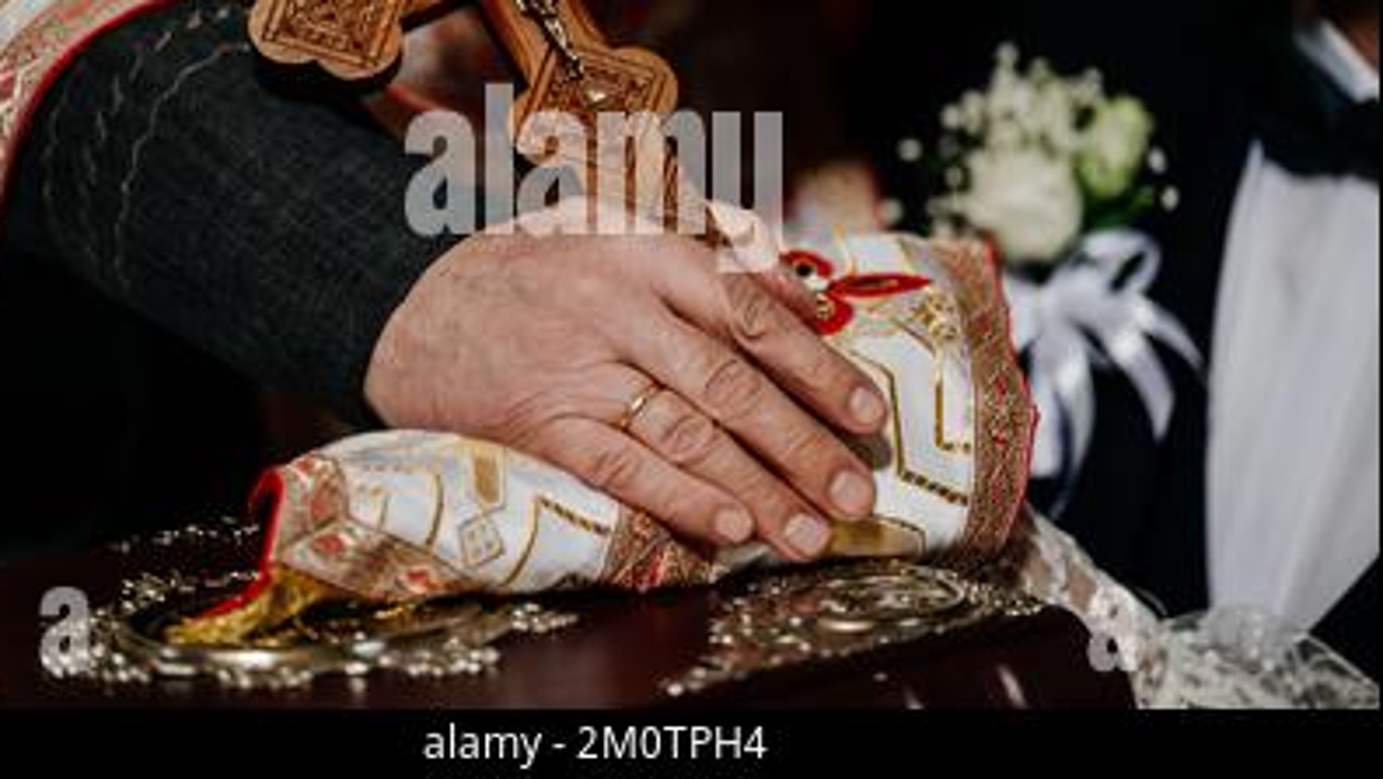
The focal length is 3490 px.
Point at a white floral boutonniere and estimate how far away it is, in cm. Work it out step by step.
Position in the image: (1063, 239)
Opposite edges: (1014, 50), (1066, 497)
Size in the image = √((1066 - 1014)² + (497 - 50)²) = 450 px
Actual size ≈ 18.0 cm
Distance = focal length × actual size / size in the image = 3490 × 18.0 / 450 = 139.6 cm
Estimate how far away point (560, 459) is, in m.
0.950
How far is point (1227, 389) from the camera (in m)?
1.345
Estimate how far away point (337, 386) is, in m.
1.007
